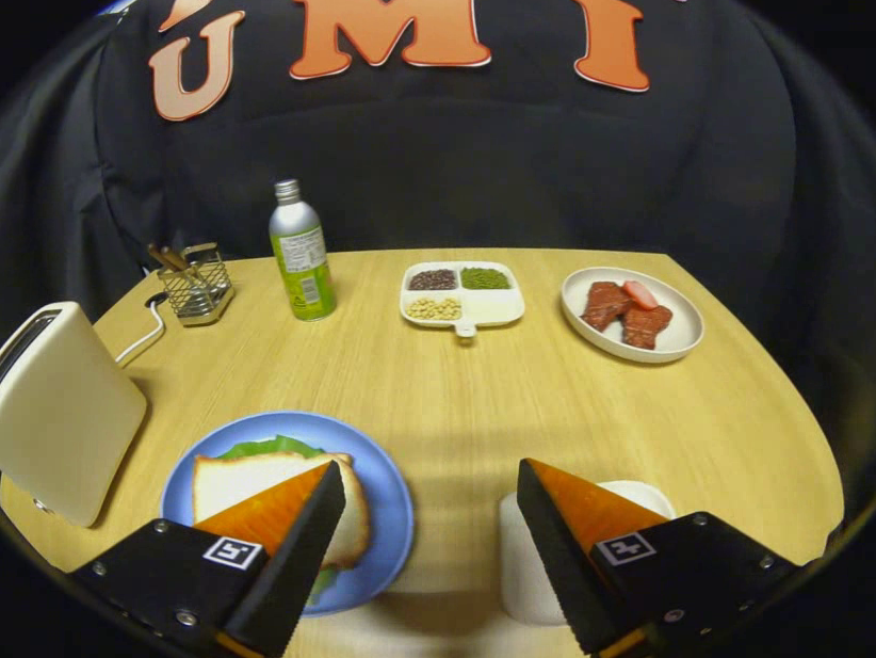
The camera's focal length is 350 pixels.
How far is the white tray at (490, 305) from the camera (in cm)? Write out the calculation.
Actual size ≈ 16.6 cm
Opposite edges: (400, 299), (523, 299)
Apparent size = 523 − 400 = 123 px
Depth = focal length × actual size / apparent size = 350 × 16.6 / 123 = 47.2 cm
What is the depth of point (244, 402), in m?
0.321
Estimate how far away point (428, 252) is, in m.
0.599
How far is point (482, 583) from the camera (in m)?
0.180
